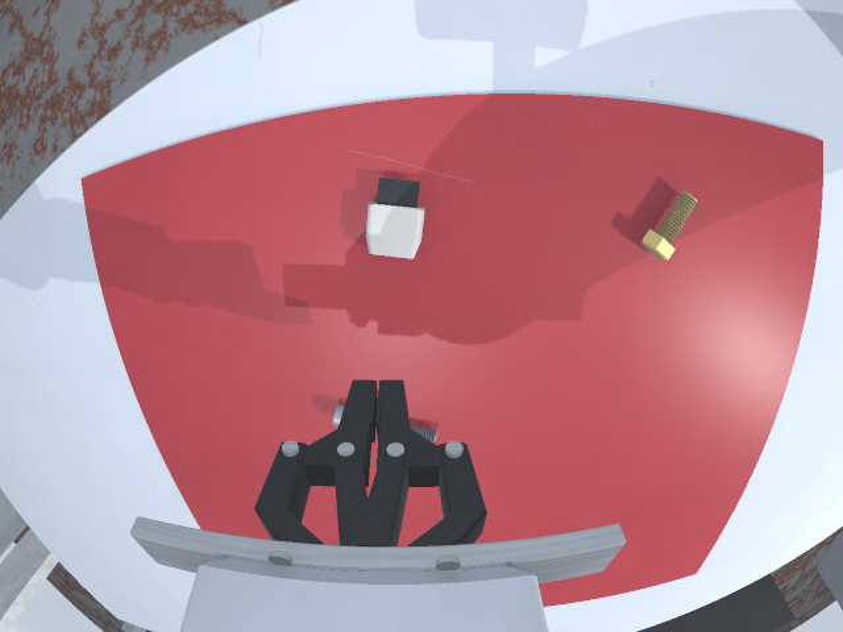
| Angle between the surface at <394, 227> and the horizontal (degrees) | 0 |
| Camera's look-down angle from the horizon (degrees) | 69 |
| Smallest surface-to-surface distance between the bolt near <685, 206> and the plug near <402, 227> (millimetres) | 82 |
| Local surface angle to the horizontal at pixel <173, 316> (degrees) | 0 |
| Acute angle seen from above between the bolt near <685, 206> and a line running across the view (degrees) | 58 |
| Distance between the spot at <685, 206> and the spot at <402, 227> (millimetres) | 106 |
